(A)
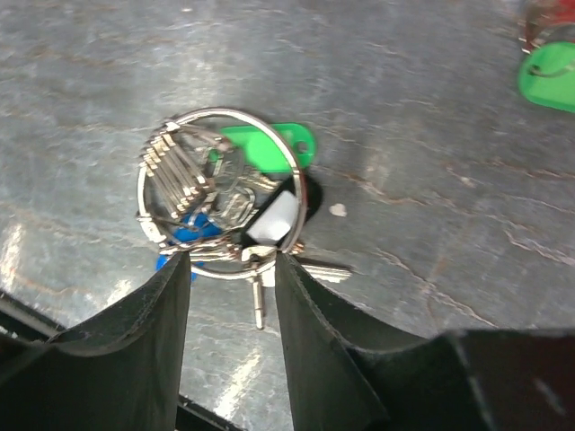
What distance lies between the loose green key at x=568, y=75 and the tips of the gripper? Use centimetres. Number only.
14.3
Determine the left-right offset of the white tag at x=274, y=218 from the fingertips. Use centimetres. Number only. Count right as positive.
2.0
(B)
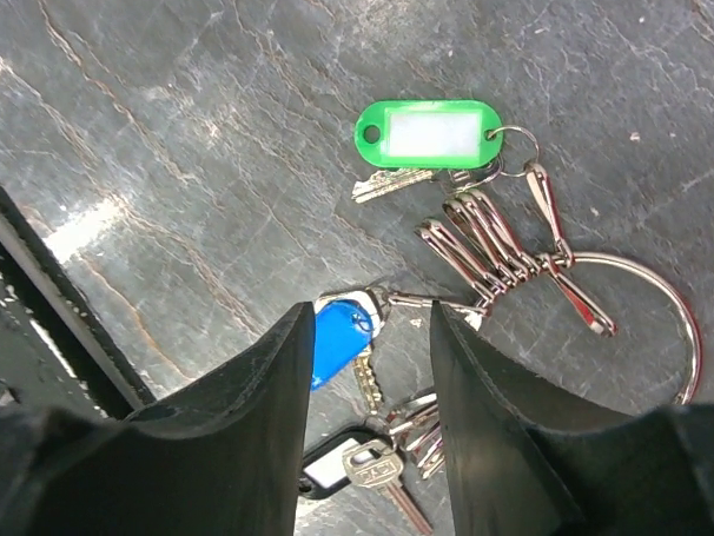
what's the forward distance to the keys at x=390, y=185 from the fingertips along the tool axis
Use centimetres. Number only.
5.0
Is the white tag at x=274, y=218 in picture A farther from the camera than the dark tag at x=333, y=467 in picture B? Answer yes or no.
no
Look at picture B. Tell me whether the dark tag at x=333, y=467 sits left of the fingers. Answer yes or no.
yes
